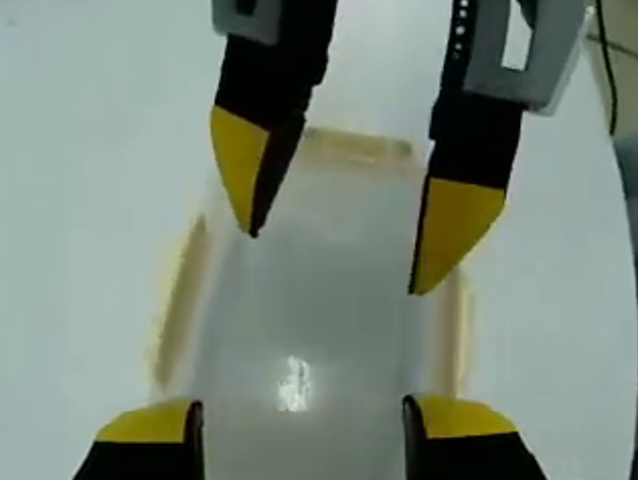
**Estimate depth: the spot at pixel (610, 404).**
21.1 cm

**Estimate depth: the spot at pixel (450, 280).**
24.3 cm

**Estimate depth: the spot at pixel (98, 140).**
27.1 cm

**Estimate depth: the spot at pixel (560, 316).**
23.6 cm

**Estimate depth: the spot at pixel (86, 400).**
19.9 cm

